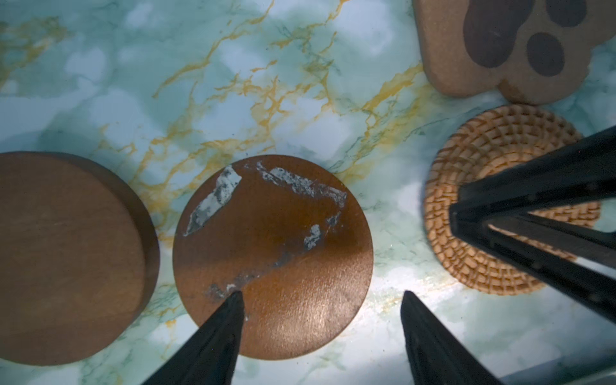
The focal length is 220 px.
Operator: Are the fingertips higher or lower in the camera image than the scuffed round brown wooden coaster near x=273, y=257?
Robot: Lower
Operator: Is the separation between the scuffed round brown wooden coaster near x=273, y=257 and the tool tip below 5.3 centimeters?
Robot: Yes
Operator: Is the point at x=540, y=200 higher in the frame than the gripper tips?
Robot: Yes
